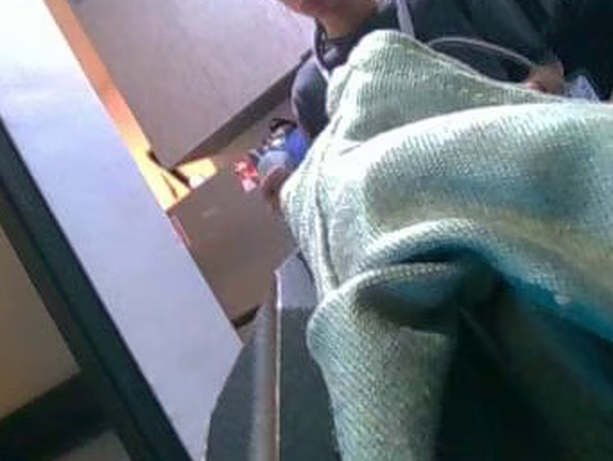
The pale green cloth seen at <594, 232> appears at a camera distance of 7 cm.
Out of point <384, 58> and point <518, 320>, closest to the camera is point <518, 320>.
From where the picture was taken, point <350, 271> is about 7 cm away.
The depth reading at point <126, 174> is 115 cm.
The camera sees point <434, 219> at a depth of 7 cm.
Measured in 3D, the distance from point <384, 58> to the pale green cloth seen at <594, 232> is 4 cm.
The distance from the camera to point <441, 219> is 7 cm.
